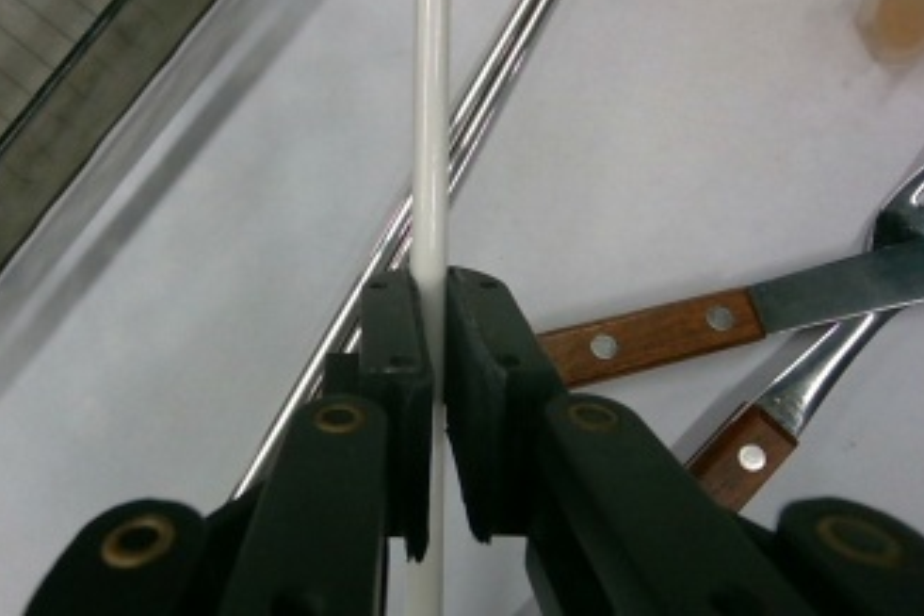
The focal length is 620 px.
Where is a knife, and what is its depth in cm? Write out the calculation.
Location: (899, 275)
Edges: (756, 282), (769, 334)
Size in pixels = √((769 - 756)² + (334 - 282)²) = 54 px
Physical size ≈ 1.3 cm
Distance = focal length × physical size / size in pixels = 620 × 1.3 / 54 = 14.9 cm
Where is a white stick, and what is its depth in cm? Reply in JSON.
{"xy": [430, 173], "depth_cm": 10.0}
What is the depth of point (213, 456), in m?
0.164
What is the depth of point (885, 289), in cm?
14.2
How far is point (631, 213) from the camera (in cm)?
15.8
